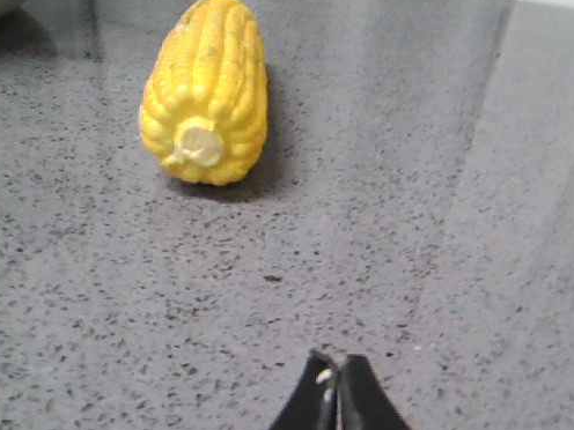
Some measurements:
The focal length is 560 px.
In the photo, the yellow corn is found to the left of the gripper.
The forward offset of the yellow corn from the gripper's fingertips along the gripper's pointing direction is 11.4 centimeters.
